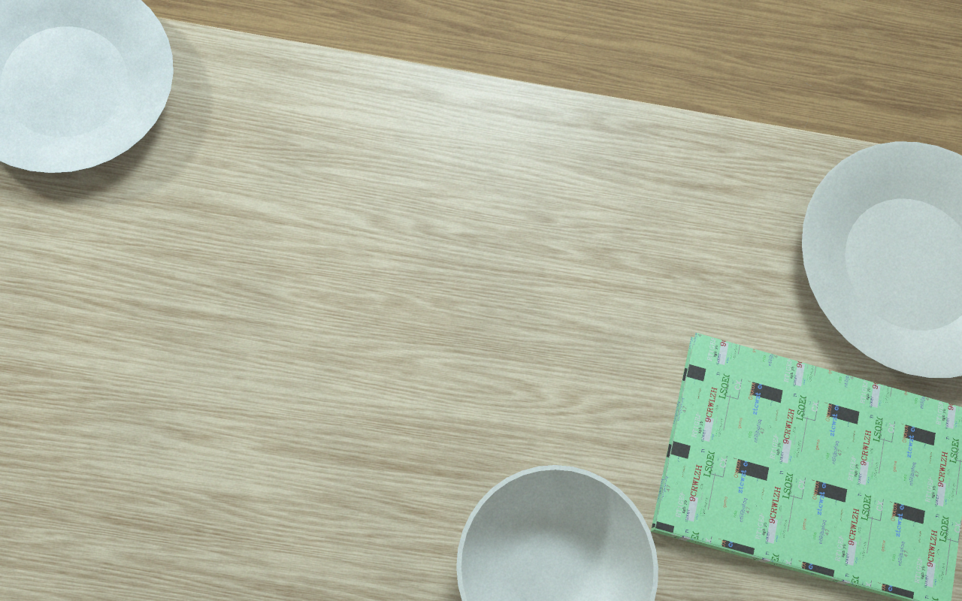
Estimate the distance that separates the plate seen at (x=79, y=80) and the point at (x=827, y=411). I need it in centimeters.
57.8 cm
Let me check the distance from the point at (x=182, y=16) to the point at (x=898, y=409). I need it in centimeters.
111.0 cm
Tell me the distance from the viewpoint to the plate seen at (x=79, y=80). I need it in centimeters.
84.4 cm
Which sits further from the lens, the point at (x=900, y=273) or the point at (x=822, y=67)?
the point at (x=822, y=67)
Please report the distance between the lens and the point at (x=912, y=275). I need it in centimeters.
87.3 cm
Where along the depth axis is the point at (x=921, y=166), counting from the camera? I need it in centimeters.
88.9 cm
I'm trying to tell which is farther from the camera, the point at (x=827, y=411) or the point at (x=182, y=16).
the point at (x=182, y=16)
